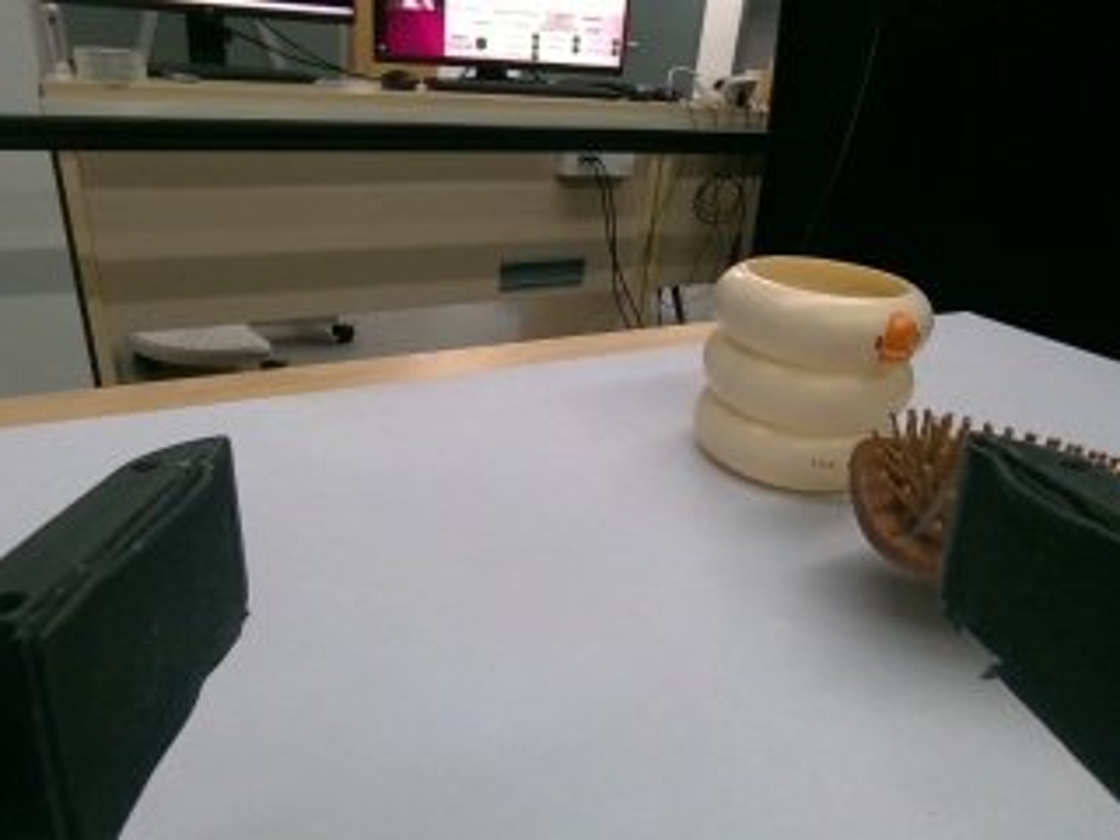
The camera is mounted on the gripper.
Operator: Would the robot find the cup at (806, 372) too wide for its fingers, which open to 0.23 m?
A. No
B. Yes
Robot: A.
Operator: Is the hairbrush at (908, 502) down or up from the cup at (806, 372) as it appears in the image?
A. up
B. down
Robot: B.
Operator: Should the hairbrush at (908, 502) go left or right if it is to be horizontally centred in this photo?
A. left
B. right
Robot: A.
